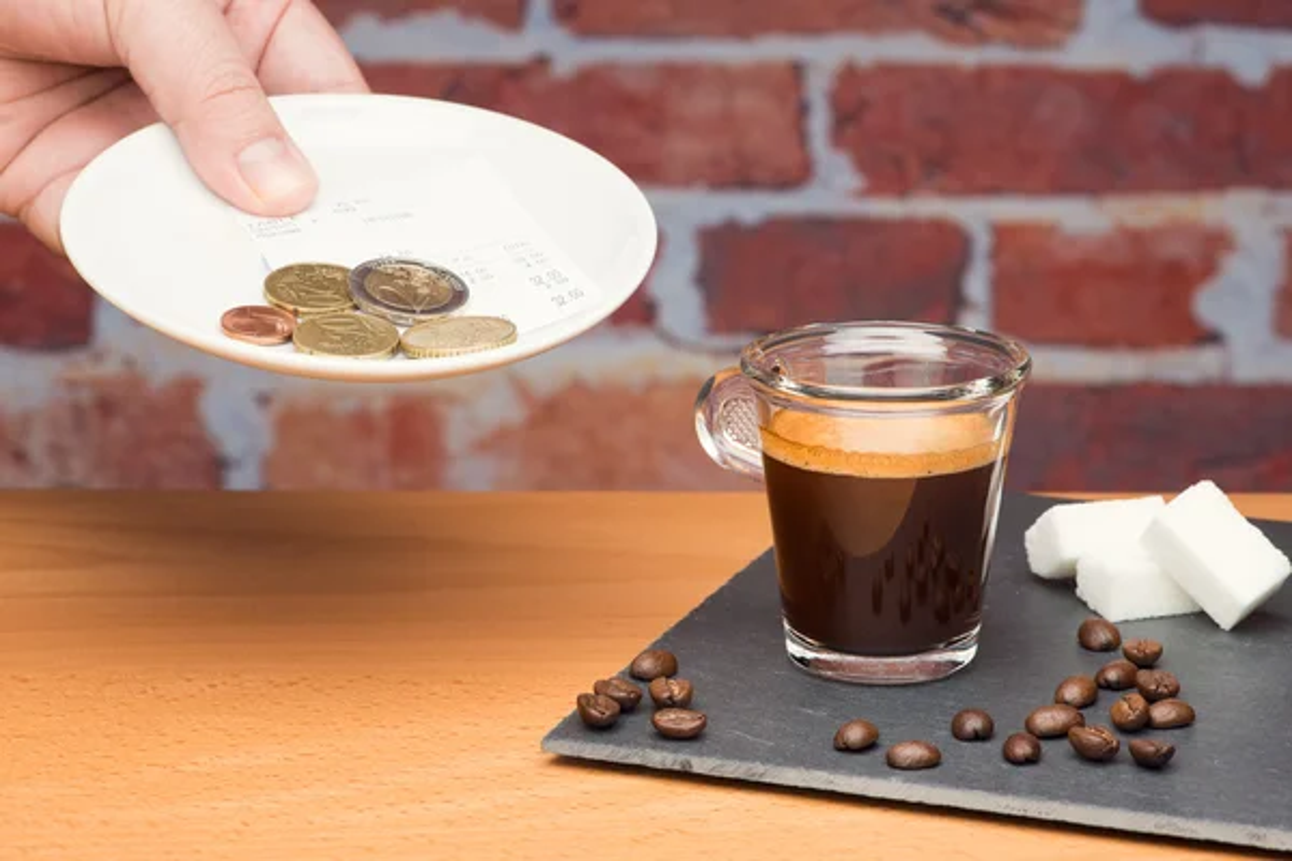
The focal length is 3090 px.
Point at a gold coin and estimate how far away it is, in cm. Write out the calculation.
Location: (457, 336)
Edges: (401, 343), (515, 330)
Apparent span = sqrt((515 - 401)^2 + (343 - 330)^2) = 115 px
Physical span: about 2.3 cm
Depth = focal length * physical span / apparent span = 3090 * 2.3 / 115 = 61.8 cm
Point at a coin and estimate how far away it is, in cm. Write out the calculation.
Location: (405, 289)
Edges: (349, 285), (470, 293)
Apparent span = sqrt((470 - 349)^2 + (293 - 285)^2) = 121 px
Physical span: about 2.5 cm
Depth = focal length * physical span / apparent span = 3090 * 2.5 / 121 = 63.8 cm
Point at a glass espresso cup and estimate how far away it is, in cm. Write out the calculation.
Location: (873, 487)
Edges: (851, 323), (899, 681)
Apparent span = sqrt((899 - 851)^2 + (681 - 323)^2) = 361 px
Physical span: about 7.0 cm
Depth = focal length * physical span / apparent span = 3090 * 7.0 / 361 = 59.9 cm
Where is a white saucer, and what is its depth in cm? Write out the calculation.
Location: (347, 147)
Edges: (63, 237), (649, 207)
Apparent span = sqrt((649 - 63)^2 + (237 - 207)^2) = 587 px
Physical span: about 12.6 cm
Depth = focal length * physical span / apparent span = 3090 * 12.6 / 587 = 66.3 cm
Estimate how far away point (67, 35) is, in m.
0.725
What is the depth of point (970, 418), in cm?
60.0
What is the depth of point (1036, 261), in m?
0.891
